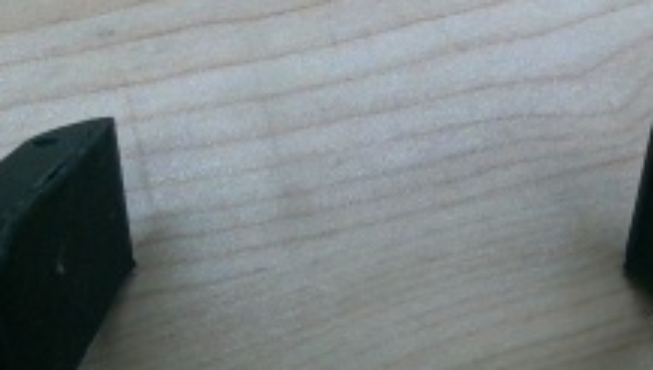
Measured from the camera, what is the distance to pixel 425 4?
135 mm

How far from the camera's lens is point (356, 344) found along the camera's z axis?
0.11 meters

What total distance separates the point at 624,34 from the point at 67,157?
0.360 ft

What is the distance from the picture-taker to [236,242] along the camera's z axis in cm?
11.9

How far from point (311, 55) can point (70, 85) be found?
4.7 cm

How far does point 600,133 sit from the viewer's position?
0.12 m

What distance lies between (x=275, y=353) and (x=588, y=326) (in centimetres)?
5.5

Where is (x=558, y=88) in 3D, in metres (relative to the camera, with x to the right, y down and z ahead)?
(0.047, -0.019, 0.131)

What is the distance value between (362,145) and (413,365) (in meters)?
0.04

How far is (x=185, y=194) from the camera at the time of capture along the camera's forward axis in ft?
0.40

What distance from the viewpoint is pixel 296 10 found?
0.13 meters

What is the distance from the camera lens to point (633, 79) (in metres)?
0.13

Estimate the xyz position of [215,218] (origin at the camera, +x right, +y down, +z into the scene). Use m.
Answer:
(-0.020, 0.006, 0.120)

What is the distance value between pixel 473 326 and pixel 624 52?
0.07 meters

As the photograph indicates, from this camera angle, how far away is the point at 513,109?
0.424ft

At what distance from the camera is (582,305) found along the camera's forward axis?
0.12m

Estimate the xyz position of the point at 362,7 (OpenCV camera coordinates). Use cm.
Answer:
(0.7, -3.7, 13.5)
